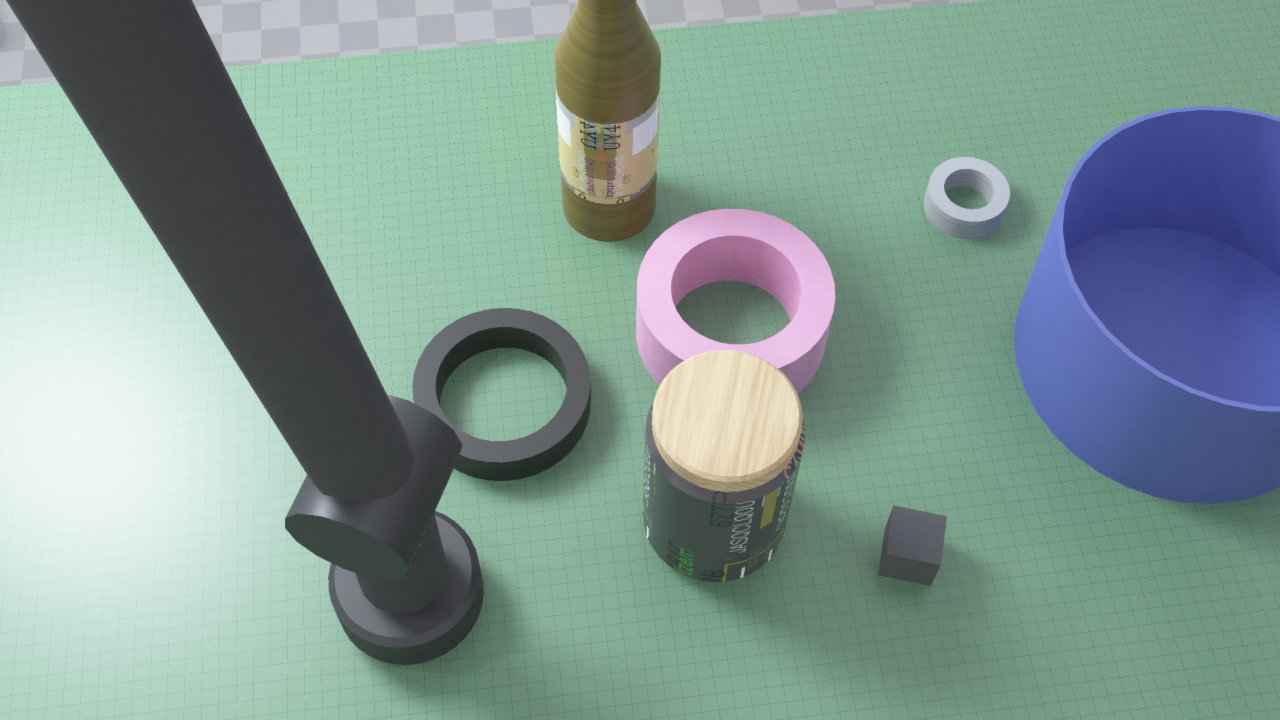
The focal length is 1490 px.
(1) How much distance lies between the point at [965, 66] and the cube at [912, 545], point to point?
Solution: About 14.8 inches.
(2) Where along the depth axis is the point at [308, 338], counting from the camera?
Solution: About 22.1 inches.
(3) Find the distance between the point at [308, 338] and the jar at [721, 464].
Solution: About 9.2 inches.
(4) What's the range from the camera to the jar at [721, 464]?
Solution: About 28.2 inches.
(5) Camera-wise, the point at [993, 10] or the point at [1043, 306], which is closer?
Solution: The point at [1043, 306].
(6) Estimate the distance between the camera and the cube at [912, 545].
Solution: About 31.6 inches.
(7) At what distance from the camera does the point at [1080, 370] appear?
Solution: About 31.9 inches.
